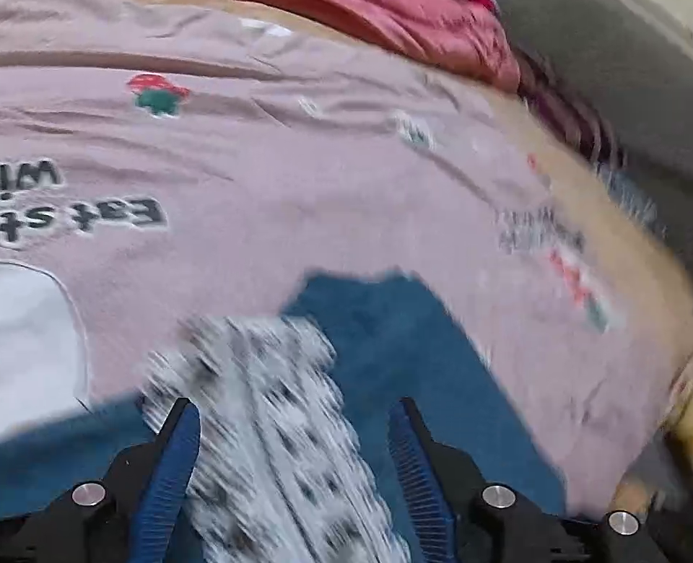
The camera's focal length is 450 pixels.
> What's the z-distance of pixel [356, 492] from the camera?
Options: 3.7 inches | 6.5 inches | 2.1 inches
6.5 inches
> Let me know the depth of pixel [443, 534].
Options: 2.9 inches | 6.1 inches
2.9 inches
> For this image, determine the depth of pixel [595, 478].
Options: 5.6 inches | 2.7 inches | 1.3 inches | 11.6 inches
11.6 inches
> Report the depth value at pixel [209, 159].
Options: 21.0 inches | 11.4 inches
11.4 inches
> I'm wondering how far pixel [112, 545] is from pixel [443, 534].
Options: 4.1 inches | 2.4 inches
2.4 inches
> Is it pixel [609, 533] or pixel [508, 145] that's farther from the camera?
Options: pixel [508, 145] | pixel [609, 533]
pixel [508, 145]
